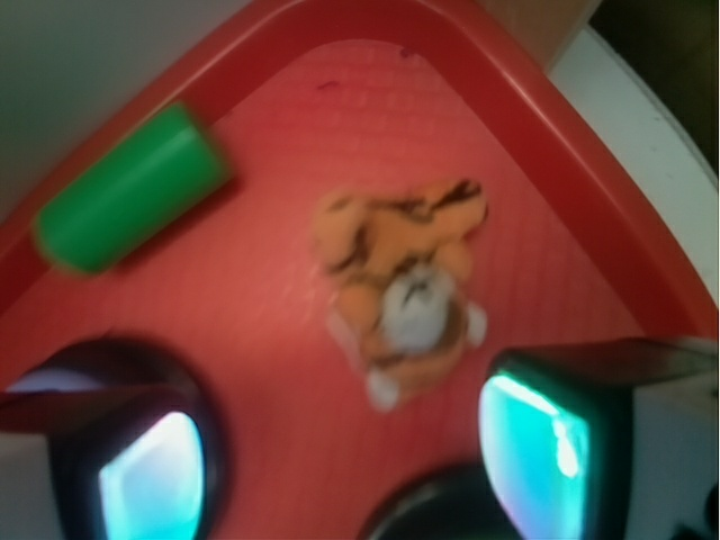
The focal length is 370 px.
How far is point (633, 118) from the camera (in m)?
0.12
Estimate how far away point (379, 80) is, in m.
0.13
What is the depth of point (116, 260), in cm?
12.2
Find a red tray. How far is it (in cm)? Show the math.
Pixel: (321, 95)
Endpoints: (155, 82), (459, 459)
Size in the image = sqrt((459 - 155)^2 + (459 - 82)^2) = 484 px
Real size ≈ 16.0 cm
Distance = focal length * real size / size in the image = 370 * 16.0 / 484 = 12.2 cm
